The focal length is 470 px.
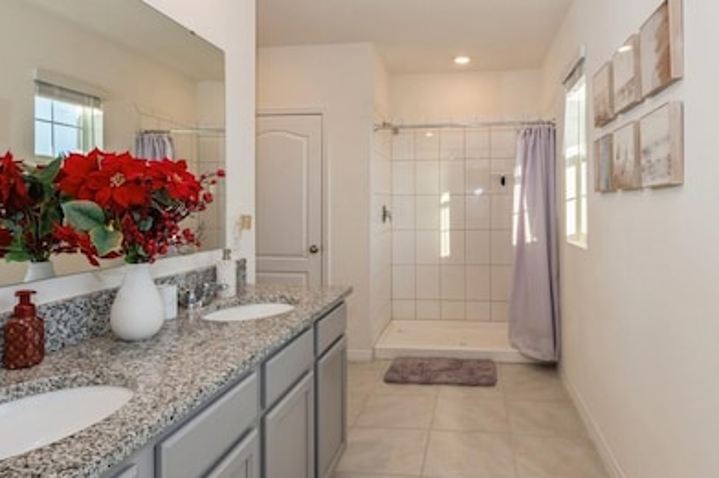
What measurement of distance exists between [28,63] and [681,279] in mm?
1918

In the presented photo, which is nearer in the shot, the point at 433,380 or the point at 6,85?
the point at 6,85

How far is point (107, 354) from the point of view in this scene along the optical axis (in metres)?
1.35

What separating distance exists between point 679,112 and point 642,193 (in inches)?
16.3

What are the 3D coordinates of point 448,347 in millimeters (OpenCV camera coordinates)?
(742, 857, 3791)

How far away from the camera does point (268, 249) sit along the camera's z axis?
3770 millimetres

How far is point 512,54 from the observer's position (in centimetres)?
369

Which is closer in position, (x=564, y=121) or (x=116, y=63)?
(x=116, y=63)

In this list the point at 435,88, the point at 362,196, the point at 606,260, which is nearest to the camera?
the point at 606,260

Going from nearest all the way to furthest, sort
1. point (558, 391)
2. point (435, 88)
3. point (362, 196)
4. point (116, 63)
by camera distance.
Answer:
point (116, 63), point (558, 391), point (362, 196), point (435, 88)

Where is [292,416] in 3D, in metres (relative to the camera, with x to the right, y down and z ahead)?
(-0.20, 0.58, 1.64)

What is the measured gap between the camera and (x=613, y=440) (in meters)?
2.06

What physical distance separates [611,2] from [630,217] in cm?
96

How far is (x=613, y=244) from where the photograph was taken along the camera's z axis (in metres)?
2.02

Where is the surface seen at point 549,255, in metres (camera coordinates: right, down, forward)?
(1.48, 0.12, 3.49)

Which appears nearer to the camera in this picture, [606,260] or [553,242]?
[606,260]

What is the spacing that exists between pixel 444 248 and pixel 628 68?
9.51 feet

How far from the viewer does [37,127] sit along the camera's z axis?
1347 millimetres

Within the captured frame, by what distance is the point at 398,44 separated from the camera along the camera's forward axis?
3584mm

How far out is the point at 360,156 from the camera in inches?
142

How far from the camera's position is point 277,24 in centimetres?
326

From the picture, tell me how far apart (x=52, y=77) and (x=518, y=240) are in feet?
10.3

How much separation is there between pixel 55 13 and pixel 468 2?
7.22 feet
